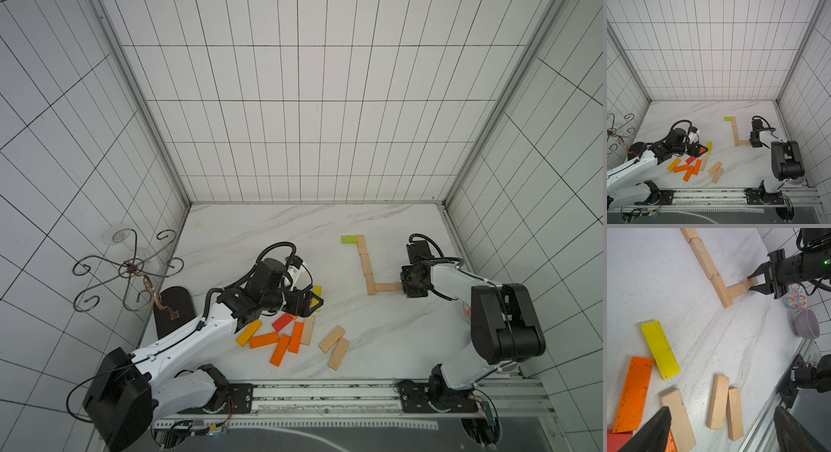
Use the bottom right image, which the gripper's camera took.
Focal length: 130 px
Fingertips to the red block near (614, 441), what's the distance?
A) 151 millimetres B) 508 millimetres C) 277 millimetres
A) 151 millimetres
